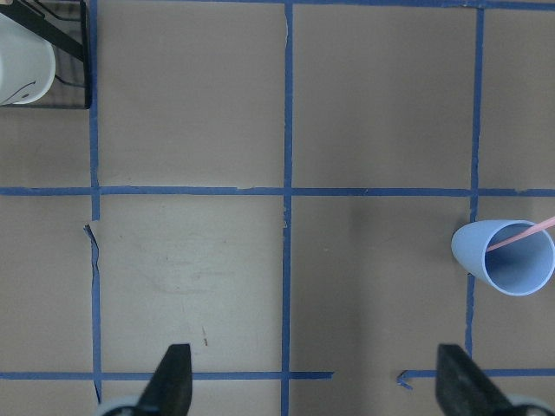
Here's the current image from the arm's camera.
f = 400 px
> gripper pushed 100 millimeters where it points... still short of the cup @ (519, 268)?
Yes
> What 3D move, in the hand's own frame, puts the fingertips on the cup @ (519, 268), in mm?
264 millimeters to the right, 46 millimeters down, 307 millimeters forward
